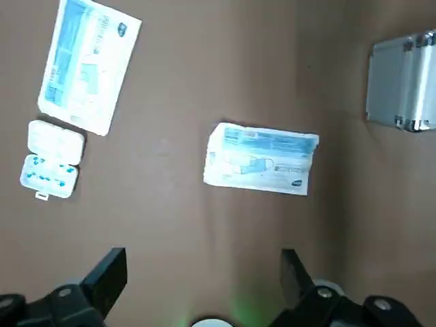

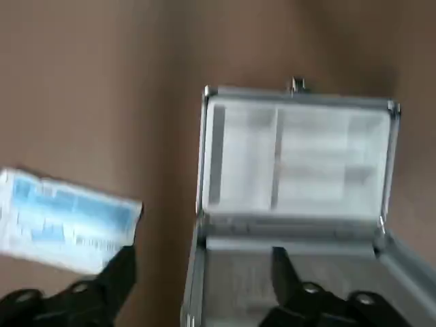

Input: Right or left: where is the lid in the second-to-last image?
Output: Left.
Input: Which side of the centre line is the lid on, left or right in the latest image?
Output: Right.
